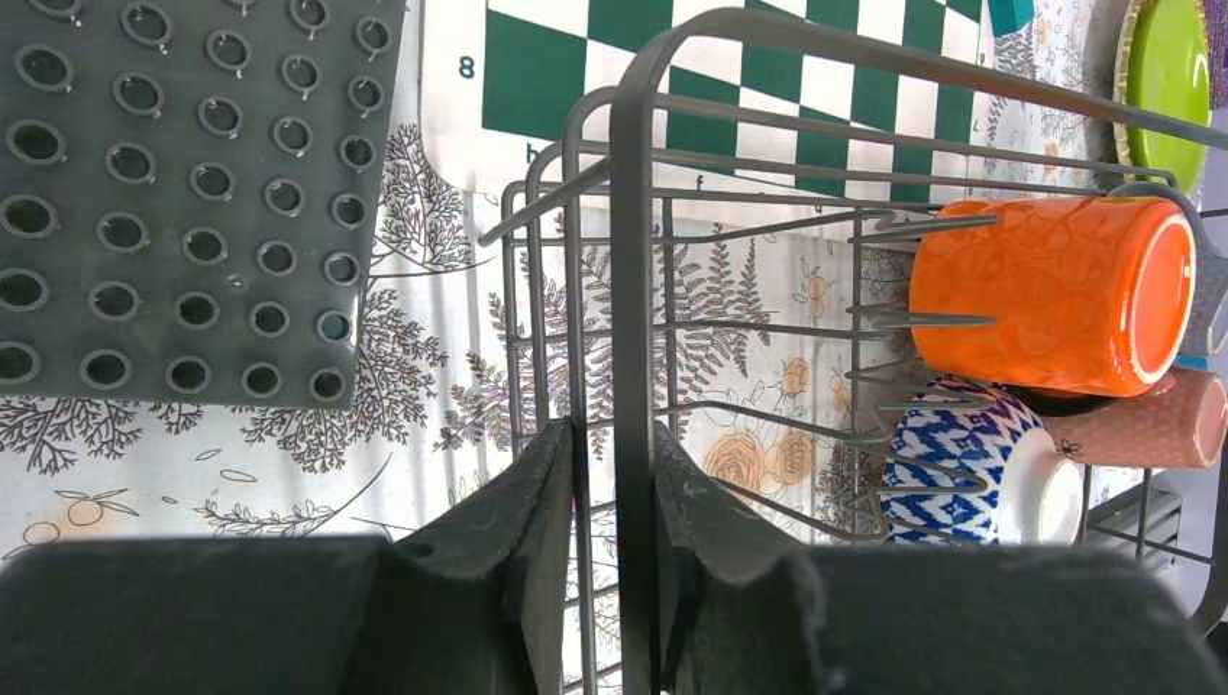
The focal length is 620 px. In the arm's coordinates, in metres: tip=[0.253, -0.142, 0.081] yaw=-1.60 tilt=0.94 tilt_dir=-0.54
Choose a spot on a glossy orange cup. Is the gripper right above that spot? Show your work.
Glossy orange cup: at (1076, 268)
Where the gripper would land: (487, 392)
Error right in the image ≈ 0.211 m
Error up in the image ≈ 0.045 m
Image right, in the arm's axes = (cos(yaw), sin(yaw)) = (cos(-1.60), sin(-1.60)) = (-0.029, -1.000)
Image up, in the arm's axes = (-sin(yaw), cos(yaw)) = (1.000, -0.029)
Move = error right × image right + error up × image up = 0.211 × (-0.029, -1.000) + 0.045 × (1.000, -0.029) = (0.039, -0.212) m
Target = tip + move = (0.253, -0.142) + (0.039, -0.212) = (0.292, -0.354) m
Distance to move = √(0.039² + (-0.212)²) = 0.216 m
Lined up (within 0.02 m)? 0.216 ≥ 0.02, so no
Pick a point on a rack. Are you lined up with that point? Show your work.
Rack: at (888, 223)
Where the gripper would land: (487, 392)
Error right in the image ≈ 0.199 m
Error up in the image ≈ 0.069 m
Image right, in the arm's axes = (cos(yaw), sin(yaw)) = (cos(-1.60), sin(-1.60)) = (-0.029, -1.000)
Image up, in the arm's axes = (-sin(yaw), cos(yaw)) = (1.000, -0.029)
Move = error right × image right + error up × image up = 0.199 × (-0.029, -1.000) + 0.069 × (1.000, -0.029) = (0.063, -0.201) m
Target = tip + move = (0.253, -0.142) + (0.063, -0.201) = (0.316, -0.343) m
Distance to move = √(0.063² + (-0.201)²) = 0.211 m
Lined up (within 0.02 m)? 0.211 ≥ 0.02, so no
